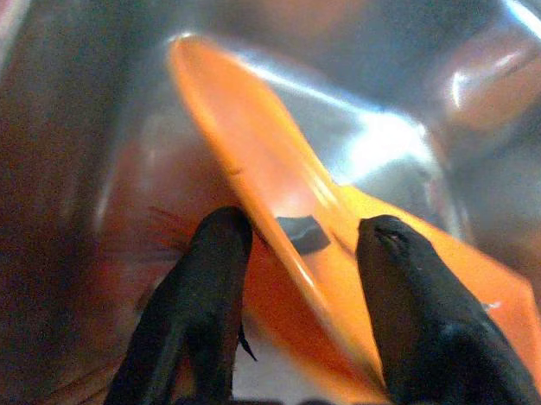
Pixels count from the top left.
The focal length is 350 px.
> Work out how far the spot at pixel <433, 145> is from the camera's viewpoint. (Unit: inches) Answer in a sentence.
From where the picture was taken, the spot at pixel <433, 145> is about 13.7 in away.
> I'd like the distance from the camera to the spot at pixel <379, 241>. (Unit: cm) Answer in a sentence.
The range from the camera to the spot at pixel <379, 241> is 8.3 cm.
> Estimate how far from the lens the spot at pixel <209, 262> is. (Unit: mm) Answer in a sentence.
Measured from the camera, the spot at pixel <209, 262> is 71 mm away.
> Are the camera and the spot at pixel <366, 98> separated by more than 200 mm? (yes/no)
yes
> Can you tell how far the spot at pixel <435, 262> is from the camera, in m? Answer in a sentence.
The estimated depth of the spot at pixel <435, 262> from the camera is 0.073 m.
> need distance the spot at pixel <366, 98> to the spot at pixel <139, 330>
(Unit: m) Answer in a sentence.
The actual distance between the spot at pixel <366, 98> and the spot at pixel <139, 330> is close to 0.308 m.
